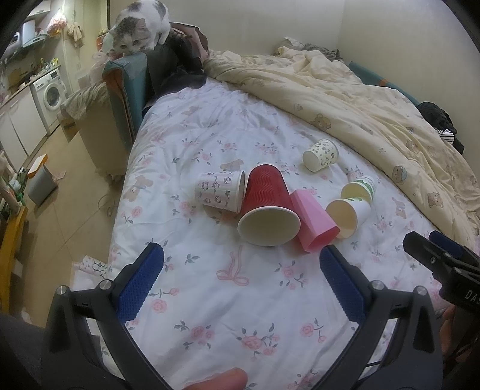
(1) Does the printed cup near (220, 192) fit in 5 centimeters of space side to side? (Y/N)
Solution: N.
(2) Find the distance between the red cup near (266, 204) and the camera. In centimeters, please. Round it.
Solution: Looks like 23 centimeters.
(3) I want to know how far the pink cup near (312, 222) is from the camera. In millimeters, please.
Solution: It's 258 millimeters away.
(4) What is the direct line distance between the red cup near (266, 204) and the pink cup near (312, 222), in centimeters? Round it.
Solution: My estimate is 8 centimeters.
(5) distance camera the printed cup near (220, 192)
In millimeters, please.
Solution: 277 millimeters from the camera.
